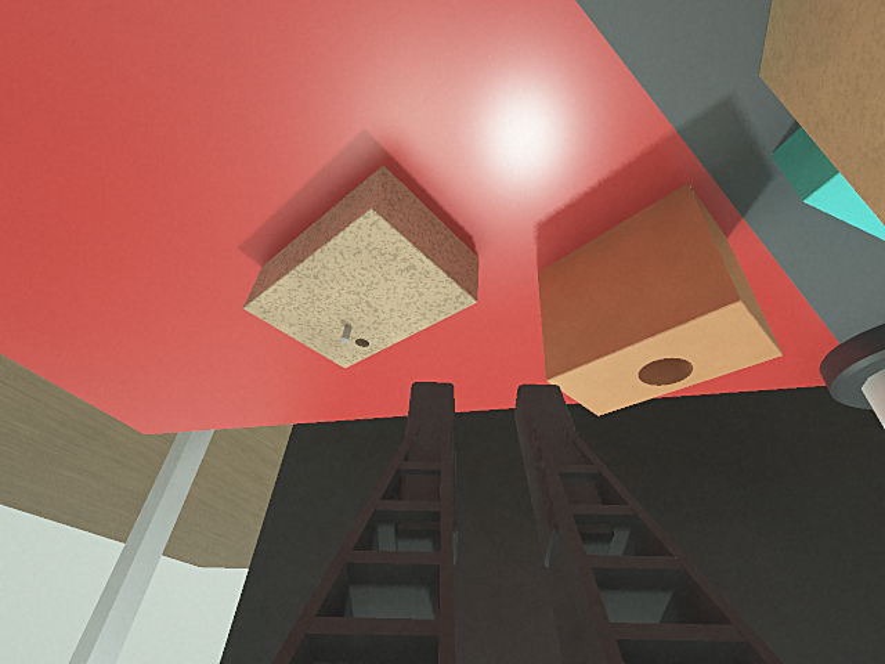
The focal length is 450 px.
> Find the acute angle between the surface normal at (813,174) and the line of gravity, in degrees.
roughly 90 degrees
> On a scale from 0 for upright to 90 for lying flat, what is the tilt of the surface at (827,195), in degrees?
roughly 89 degrees
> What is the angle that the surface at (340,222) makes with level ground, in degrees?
roughly 89 degrees
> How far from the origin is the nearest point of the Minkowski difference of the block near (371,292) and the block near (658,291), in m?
roughly 0.038 metres
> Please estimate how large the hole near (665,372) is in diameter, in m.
roughly 0.024 metres
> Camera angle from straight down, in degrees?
roughly 52 degrees
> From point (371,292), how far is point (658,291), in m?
roughly 0.145 metres
